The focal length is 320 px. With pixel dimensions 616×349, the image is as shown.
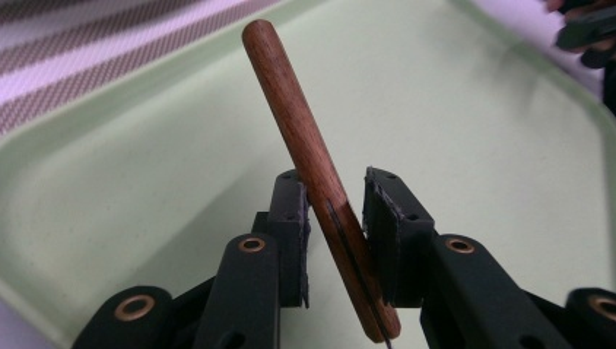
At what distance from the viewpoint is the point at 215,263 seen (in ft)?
0.383

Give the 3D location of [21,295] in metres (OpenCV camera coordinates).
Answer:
(-0.079, 0.033, 0.086)

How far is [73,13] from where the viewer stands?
14.8 cm

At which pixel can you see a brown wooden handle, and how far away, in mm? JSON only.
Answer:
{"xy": [305, 139], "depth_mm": 87}

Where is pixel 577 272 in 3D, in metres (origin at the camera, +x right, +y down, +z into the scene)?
(0.163, 0.059, 0.189)

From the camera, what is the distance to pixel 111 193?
0.114 m

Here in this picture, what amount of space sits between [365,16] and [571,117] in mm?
212

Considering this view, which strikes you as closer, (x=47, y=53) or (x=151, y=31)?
(x=47, y=53)

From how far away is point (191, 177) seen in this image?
0.423 feet

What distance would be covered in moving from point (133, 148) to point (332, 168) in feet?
0.277

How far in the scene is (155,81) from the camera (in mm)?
138

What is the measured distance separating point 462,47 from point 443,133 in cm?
12.0

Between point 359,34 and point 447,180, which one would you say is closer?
point 447,180

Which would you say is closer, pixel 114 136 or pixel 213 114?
pixel 114 136

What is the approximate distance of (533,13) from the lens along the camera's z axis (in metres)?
0.389

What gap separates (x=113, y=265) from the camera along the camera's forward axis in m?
0.104

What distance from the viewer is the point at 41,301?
9.0 cm

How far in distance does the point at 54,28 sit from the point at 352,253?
0.530 feet
